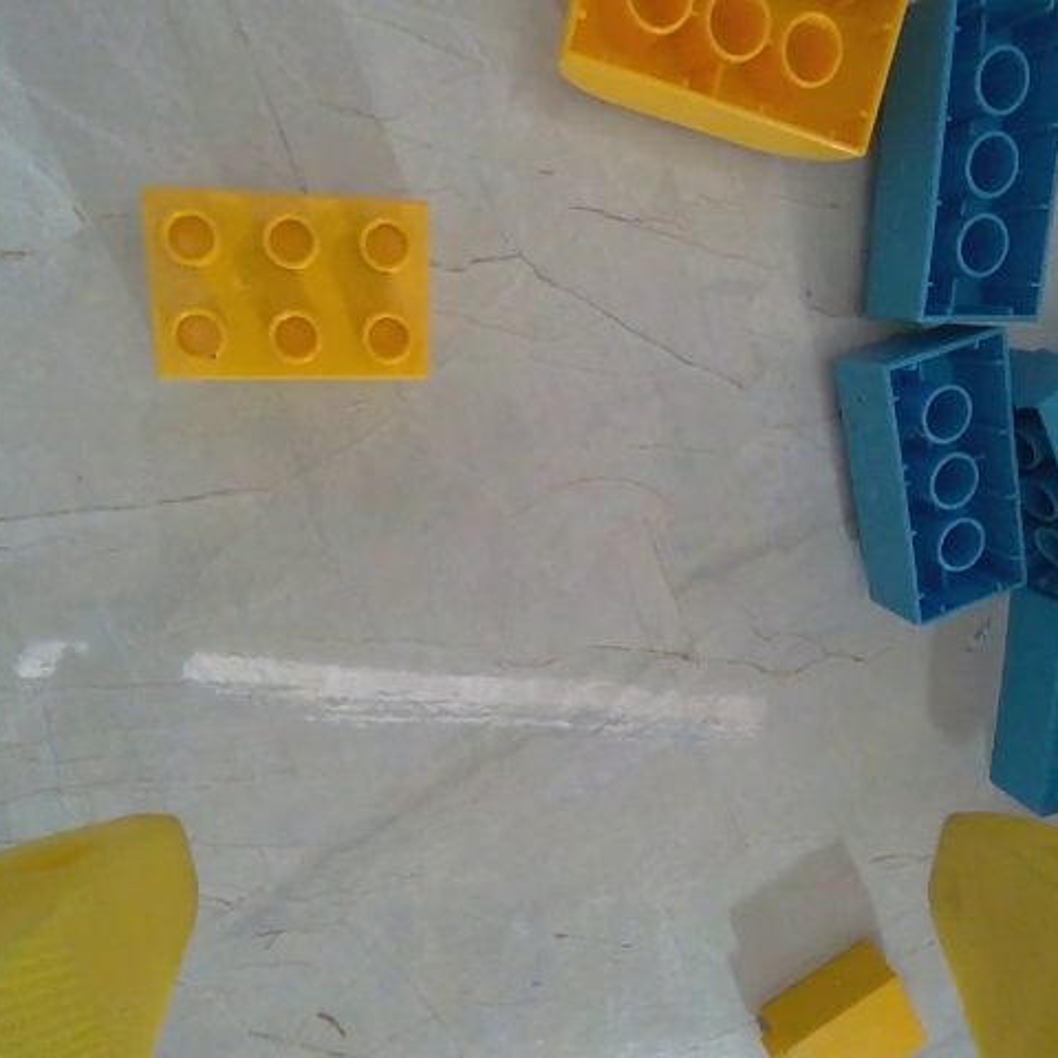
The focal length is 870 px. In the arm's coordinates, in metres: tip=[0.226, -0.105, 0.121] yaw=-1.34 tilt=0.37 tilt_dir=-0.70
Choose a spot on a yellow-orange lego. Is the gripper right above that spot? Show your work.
Yellow-orange lego: pixel (768, 76)
Where the gripper would land: (417, 583)
Error right in the image ≈ 0.068 m
Error up in the image ≈ 0.101 m
Image right, in the arm's axes = (cos(yaw), sin(yaw)) = (cos(-1.34), sin(-1.34)) = (0.229, -0.973)
Image up, in the arm's axes = (-sin(yaw), cos(yaw)) = (0.973, 0.229)
Move = error right × image right + error up × image up = 0.068 × (0.229, -0.973) + 0.101 × (0.973, 0.229) = (0.114, -0.043) m
New position = tip + move = (0.226, -0.105) + (0.114, -0.043) = (0.340, -0.148) m
Distance to move = √(0.114² + (-0.043)²) = 0.122 m
Lined up (within 0.02 m)? 0.122 ≥ 0.02, so no
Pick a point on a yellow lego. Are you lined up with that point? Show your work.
Yellow lego: pixel (272, 285)
Where the gripper would land: (417, 583)
Error right in the image ≈ -0.025 m
Error up in the image ≈ 0.062 m
Image right, in the arm's axes = (cos(yaw), sin(yaw)) = (cos(-1.34), sin(-1.34)) = (0.229, -0.973)
Image up, in the arm's axes = (-sin(yaw), cos(yaw)) = (0.973, 0.229)
Move = error right × image right + error up × image up = -0.025 × (0.229, -0.973) + 0.062 × (0.973, 0.229) = (0.055, 0.039) m
New position = tip + move = (0.226, -0.105) + (0.055, 0.039) = (0.281, -0.066) m
Distance to move = √(0.055² + 0.039²) = 0.067 m
Lined up (within 0.02 m)? 0.067 ≥ 0.02, so no
